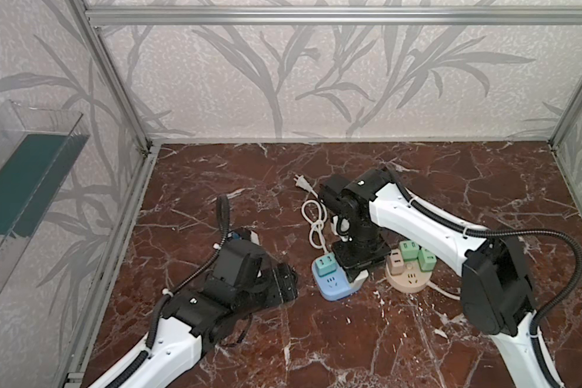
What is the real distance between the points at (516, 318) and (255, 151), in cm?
83.0
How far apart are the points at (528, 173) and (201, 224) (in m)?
0.867
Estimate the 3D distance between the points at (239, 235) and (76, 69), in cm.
57.5
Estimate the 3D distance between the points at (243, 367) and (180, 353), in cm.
35.6
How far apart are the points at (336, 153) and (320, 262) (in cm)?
39.8
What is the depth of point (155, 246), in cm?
102.3
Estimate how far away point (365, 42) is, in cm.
105.2
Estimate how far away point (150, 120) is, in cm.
122.0
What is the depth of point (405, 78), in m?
1.131
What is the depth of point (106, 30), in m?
1.008
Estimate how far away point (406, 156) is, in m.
1.216
